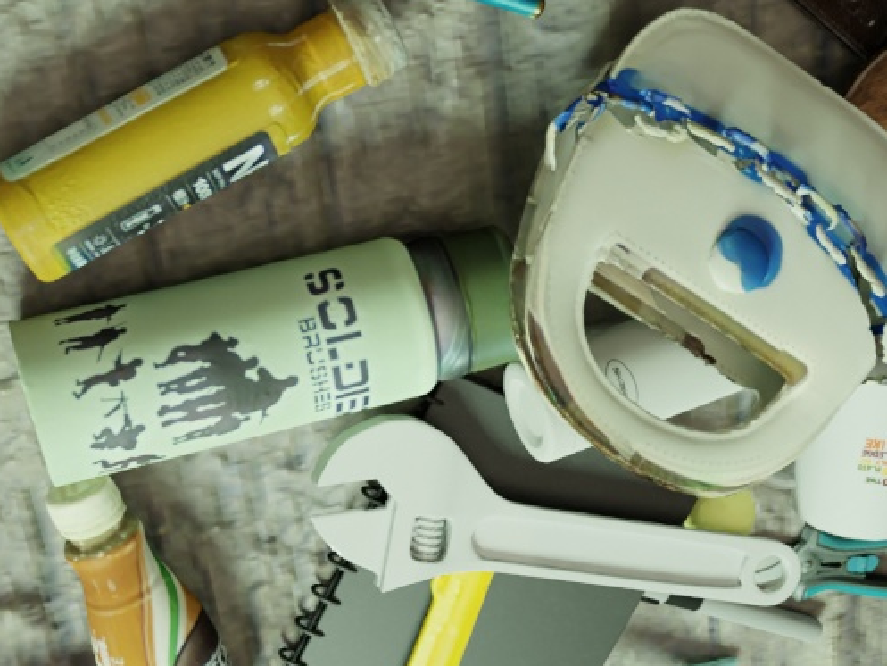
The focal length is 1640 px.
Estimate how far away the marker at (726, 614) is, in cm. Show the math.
Edge pixels: (644, 595), (821, 637)
Actual size across the line of sight ≈ 10.5 cm
Size in the image = √((821 − 644)² + (637 − 595)²) = 182 px
Distance = focal length × actual size ÷ size in the image = 1640 × 10.5 ÷ 182 = 94.6 cm
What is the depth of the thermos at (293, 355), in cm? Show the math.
Edge pixels: (25, 403), (508, 291)
Actual size across the line of sight ≈ 22.9 cm
Size in the image = √((508 − 25)² + (403 − 291)²) = 496 px
Distance = focal length × actual size ÷ size in the image = 1640 × 22.9 ÷ 496 = 75.7 cm
